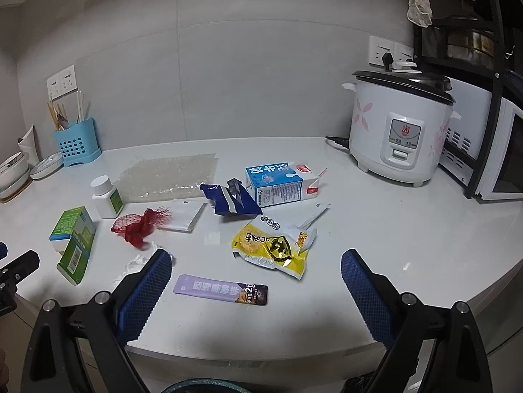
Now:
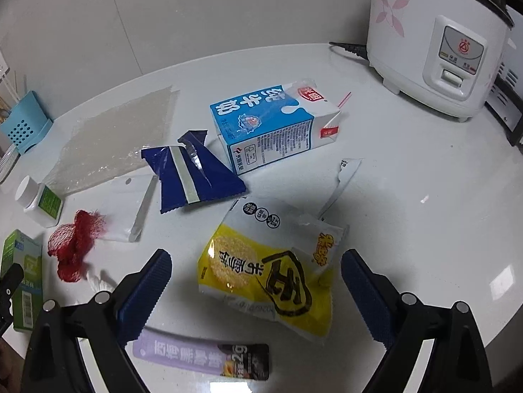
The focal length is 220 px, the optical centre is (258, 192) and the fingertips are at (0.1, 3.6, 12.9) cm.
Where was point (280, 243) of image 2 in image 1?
[278, 234]
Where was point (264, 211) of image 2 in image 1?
[272, 220]
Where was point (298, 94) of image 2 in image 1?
[296, 168]
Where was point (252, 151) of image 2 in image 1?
[267, 194]
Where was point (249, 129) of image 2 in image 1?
[267, 182]
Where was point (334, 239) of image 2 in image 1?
[307, 235]
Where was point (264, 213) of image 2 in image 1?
[271, 222]
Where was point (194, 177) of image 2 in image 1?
[234, 202]
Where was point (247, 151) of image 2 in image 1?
[265, 194]
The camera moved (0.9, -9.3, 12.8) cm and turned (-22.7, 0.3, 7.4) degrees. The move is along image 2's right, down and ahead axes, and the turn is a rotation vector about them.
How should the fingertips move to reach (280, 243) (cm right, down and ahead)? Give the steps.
Match in image 1: (278, 234)
Lens distortion: small
Without the rotation = (278, 234) rotated by (22.7, -0.3, -7.4) degrees = (276, 143)
Parallax in y = 143 - 243 = -100 px
Pixels from centre = 143 - 192 = -49 px
Depth = (focal length × move down - pixels from centre × move ahead) / parallax = (220 × (-9.3) - (-49) × 12.8) / (-100) = (-2046 - (-627.2)) / (-100) = -1418.8 / (-100) = 14.2 cm
Right of the camera = (x - centre x) × depth / focal length = (280 - 258) × 14.2 / 220 = 1.4 cm
Down from the camera = (y - centre y) × depth / focal length = (243 - 192) × 14.2 / 220 = 3.3 cm
From the fingertips = (right, down, depth) - fingertips = (1.4, 3.3, 14.2) - (0.1, 3.6, 12.9) = (1.3, -0.3, 1.3) cm
Would the fingertips close on that exact spot? maybe
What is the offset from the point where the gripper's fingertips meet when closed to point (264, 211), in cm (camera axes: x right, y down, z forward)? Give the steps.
Match in image 1: (272, 220)
Lens distortion: small
Without the rotation = (272, 220) rotated by (22.7, -0.3, -7.4) degrees = (269, 129)
Parallax in y = 129 - 211 = -82 px
Pixels from centre = 129 - 192 = -63 px
Depth = (focal length × move down - pixels from centre × move ahead) / parallax = (220 × (-9.3) - (-63) × 12.8) / (-82) = (-2046 - (-806.4)) / (-82) = -1239.6 / (-82) = 15.1 cm
Right of the camera = (x - centre x) × depth / focal length = (264 - 258) × 15.1 / 220 = 0.4 cm
Down from the camera = (y - centre y) × depth / focal length = (211 - 192) × 15.1 / 220 = 1.3 cm
From the fingertips = (right, down, depth) - fingertips = (0.4, 1.3, 15.1) - (0.1, 3.6, 12.9) = (0.3, -2.3, 2.2) cm
Would the fingertips close on that exact spot? no
